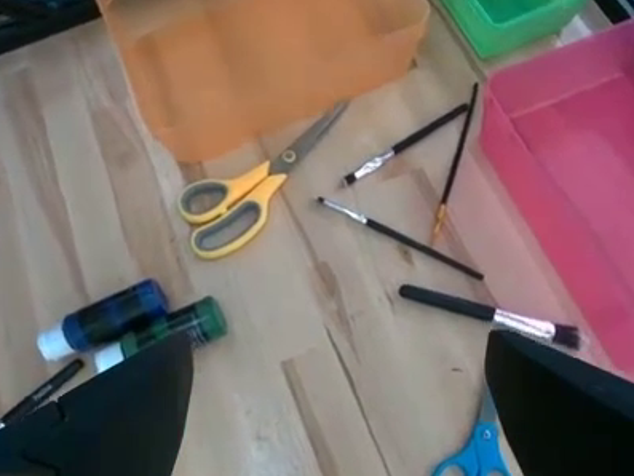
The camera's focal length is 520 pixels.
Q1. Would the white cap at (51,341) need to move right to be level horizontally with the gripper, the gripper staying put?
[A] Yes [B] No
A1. A

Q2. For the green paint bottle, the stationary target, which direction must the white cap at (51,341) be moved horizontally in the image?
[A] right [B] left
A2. A

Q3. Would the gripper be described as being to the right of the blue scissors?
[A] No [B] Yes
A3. A

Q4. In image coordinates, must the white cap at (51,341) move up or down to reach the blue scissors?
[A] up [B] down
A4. B

